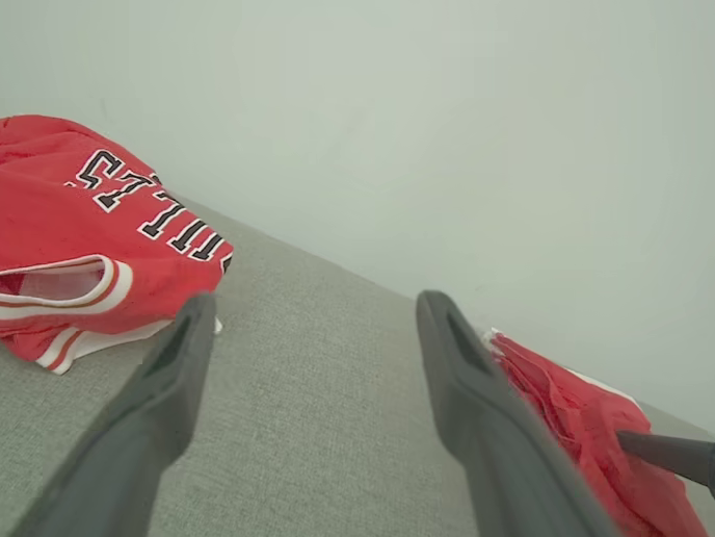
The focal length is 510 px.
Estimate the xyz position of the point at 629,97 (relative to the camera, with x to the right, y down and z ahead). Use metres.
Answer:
(0.336, -0.212, 0.662)

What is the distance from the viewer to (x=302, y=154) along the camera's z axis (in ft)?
2.261

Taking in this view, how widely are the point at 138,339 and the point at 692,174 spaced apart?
71.3 centimetres

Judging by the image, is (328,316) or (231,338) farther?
(328,316)

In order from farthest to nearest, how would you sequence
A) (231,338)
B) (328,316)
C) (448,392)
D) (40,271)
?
(328,316) > (231,338) > (40,271) > (448,392)

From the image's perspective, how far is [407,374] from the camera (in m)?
0.395

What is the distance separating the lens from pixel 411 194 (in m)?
0.704

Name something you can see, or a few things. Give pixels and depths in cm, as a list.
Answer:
- garment [579, 407]: 37.2 cm

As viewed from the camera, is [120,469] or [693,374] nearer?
[120,469]

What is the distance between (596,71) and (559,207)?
0.171m

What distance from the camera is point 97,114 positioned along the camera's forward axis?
26.46 inches

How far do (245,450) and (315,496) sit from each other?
4.4cm

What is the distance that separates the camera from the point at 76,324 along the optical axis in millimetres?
245

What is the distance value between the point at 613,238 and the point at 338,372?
1.731ft

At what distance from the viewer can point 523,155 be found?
0.687 metres

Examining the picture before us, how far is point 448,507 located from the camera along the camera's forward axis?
0.954 feet

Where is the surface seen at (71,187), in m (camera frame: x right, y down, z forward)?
(-0.182, -0.052, 0.305)

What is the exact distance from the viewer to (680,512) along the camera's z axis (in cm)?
33.2
